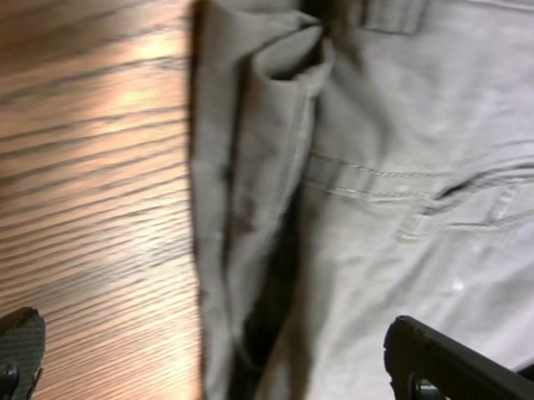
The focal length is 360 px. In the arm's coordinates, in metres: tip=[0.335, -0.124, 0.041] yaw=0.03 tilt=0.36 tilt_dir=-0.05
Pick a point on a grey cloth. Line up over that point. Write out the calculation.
Grey cloth: at (383, 161)
Spot straight below the gripper: (168, 231)
Error right in the picture: about 0.090 m
Error up in the picture: about 0.020 m
Picture right, in the arm's axes = (cos(yaw), sin(yaw)) = (cos(0.03), sin(0.03)) = (1.000, 0.030)
Picture up, in the arm's axes = (-sin(yaw), cos(yaw)) = (-0.030, 1.000)
Move = error right * picture right + error up * picture up = 0.090 * (1.000, 0.030) + 0.020 * (-0.030, 1.000) = (0.089, 0.023) m
Goal = tip + move = (0.335, -0.124) + (0.089, 0.023) = (0.424, -0.101) m
Length of the move = sqrt(0.089^2 + 0.023^2) = 0.092 m
Lined up to begin with (within 0.02 m)? 0.092 >= 0.02, so no
